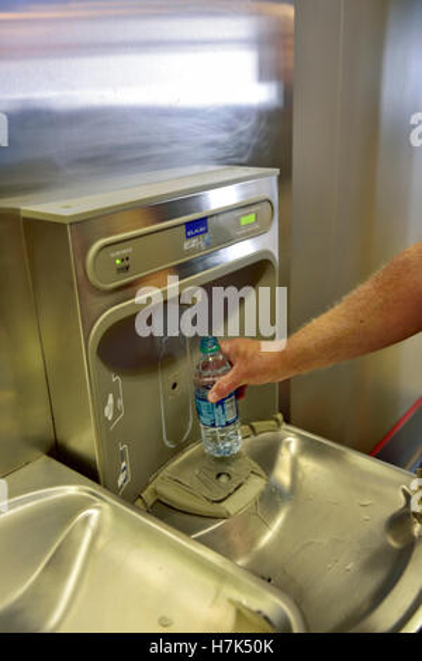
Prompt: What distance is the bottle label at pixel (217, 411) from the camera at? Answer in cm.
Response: 126 centimeters

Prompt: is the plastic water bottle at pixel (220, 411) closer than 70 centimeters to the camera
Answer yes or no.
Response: no

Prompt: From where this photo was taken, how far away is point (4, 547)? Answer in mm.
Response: 1021 millimeters

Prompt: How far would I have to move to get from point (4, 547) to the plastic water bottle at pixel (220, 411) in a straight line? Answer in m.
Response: 0.40 meters

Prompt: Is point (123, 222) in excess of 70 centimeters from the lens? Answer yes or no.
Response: yes

